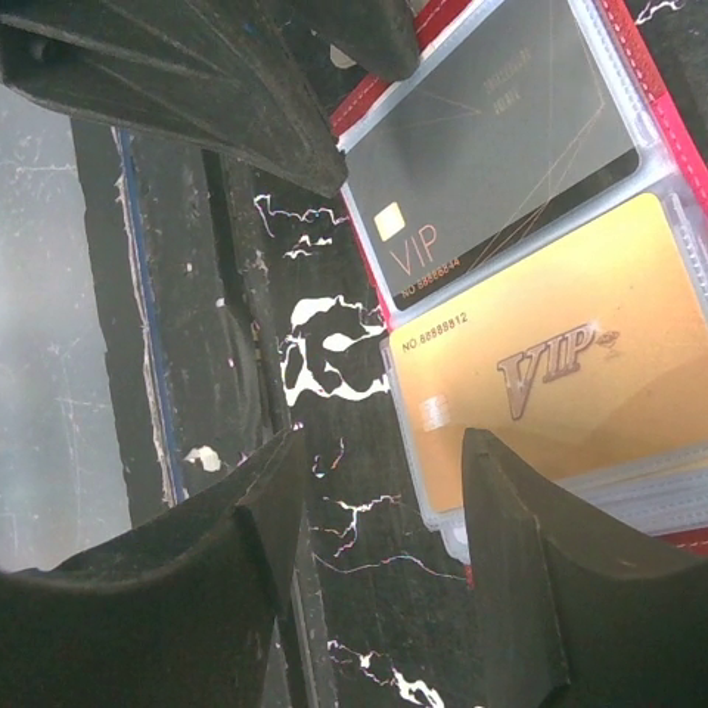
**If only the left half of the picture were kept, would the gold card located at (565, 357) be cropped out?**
yes

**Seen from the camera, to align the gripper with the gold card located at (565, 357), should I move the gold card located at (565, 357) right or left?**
left

